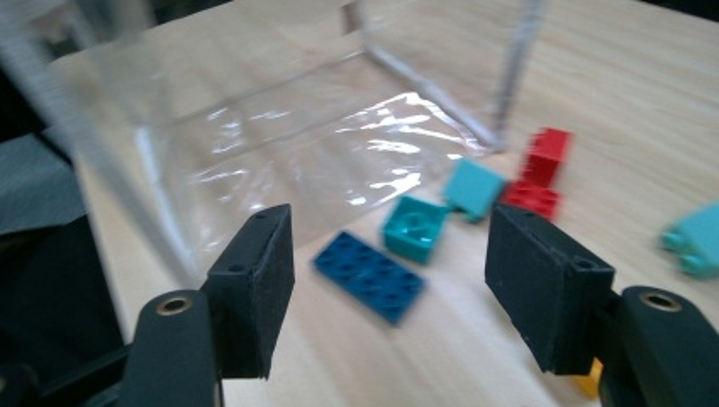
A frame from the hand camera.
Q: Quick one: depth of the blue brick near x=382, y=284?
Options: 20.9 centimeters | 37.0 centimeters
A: 20.9 centimeters
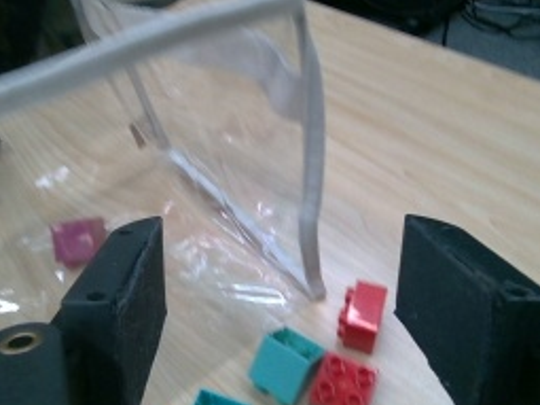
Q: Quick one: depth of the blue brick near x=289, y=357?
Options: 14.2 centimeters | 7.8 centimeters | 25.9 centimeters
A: 25.9 centimeters
